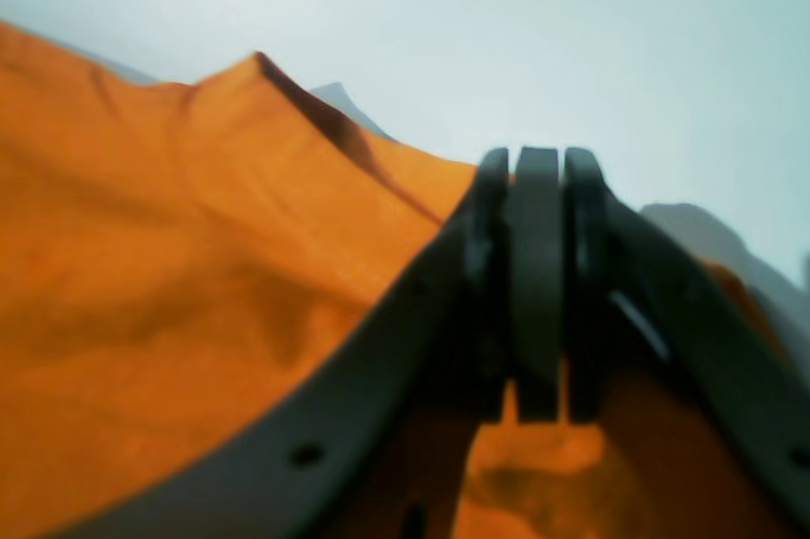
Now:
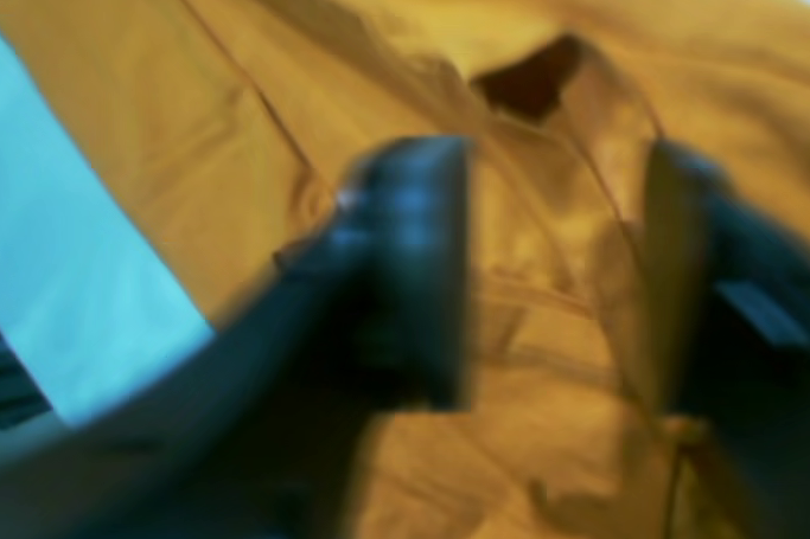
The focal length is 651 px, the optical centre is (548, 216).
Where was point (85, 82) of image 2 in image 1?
out of view
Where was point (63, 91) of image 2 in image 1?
out of view
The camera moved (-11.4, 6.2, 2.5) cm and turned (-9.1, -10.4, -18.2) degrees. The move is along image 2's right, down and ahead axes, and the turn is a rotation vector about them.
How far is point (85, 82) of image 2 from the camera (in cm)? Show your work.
Same point in image 1: out of view, so can't triangulate
Estimated depth ≈ 25.6 cm
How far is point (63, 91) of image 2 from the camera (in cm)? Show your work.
Same point in image 1: out of view, so can't triangulate
Estimated depth ≈ 26.1 cm
